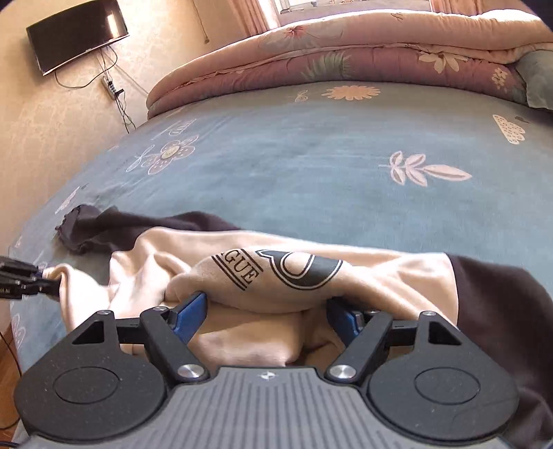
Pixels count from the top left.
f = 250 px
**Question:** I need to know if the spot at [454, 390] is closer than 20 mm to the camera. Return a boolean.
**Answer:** False

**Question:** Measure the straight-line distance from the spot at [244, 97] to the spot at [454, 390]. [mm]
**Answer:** 896 mm.

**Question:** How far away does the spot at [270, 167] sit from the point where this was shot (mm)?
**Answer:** 382 mm.

